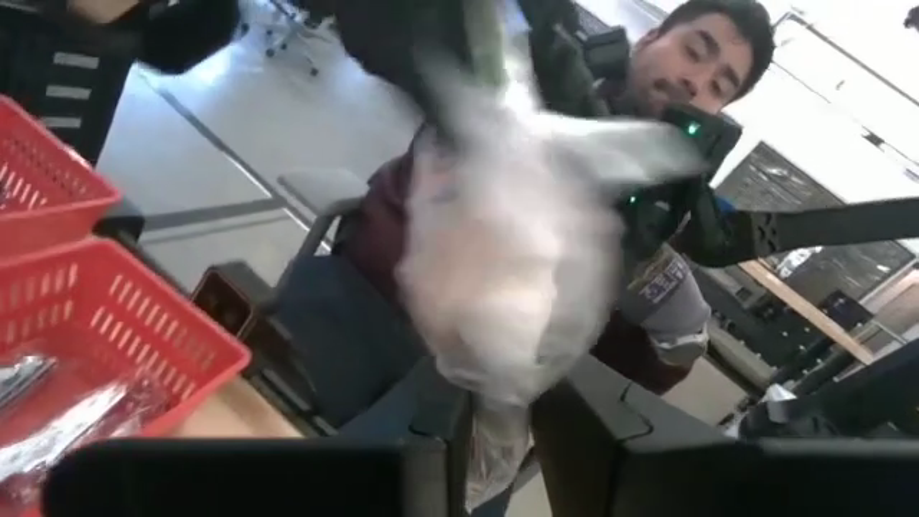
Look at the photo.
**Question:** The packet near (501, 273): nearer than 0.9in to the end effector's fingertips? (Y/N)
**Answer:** N.

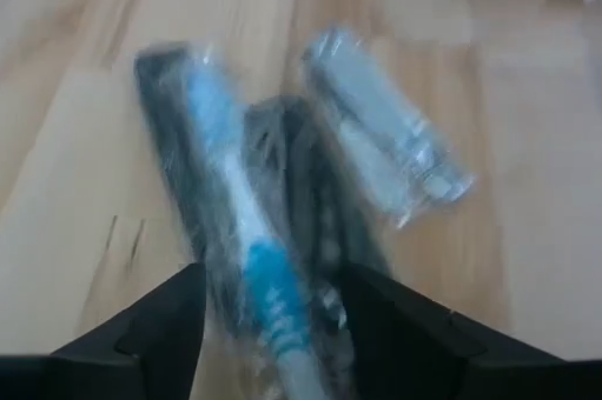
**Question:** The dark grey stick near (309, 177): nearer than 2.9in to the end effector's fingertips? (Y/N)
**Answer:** Y.

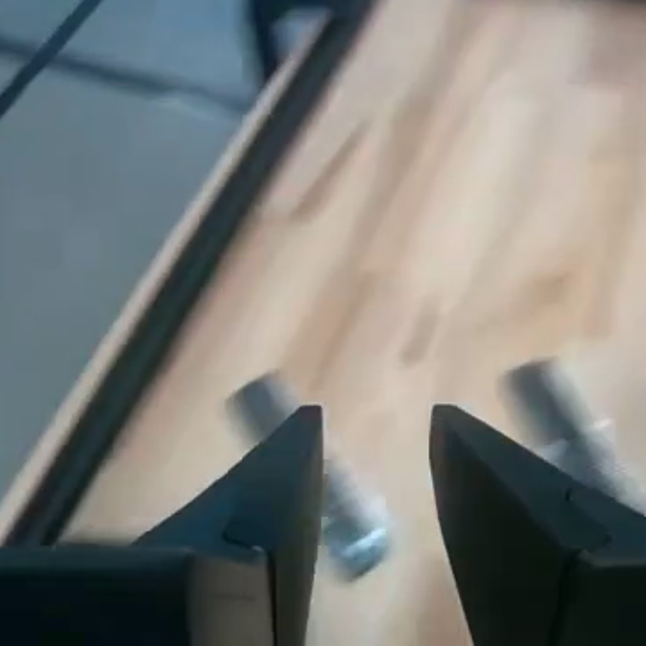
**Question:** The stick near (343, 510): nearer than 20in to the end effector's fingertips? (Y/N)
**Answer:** Y.

